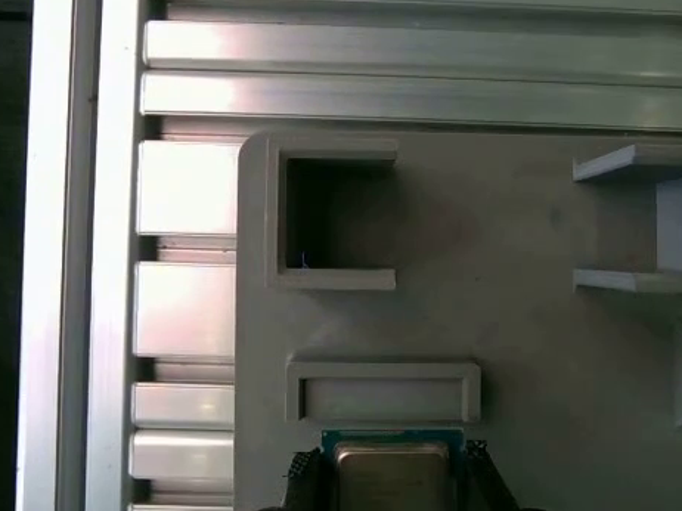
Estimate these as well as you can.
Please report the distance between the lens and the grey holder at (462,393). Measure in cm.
~17.6 centimetres.
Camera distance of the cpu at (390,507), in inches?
~5.8 inches.
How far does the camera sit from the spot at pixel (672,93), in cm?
~19.0 centimetres.
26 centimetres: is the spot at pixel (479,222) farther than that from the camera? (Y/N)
N.
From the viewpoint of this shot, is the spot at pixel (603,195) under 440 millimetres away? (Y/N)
Y.
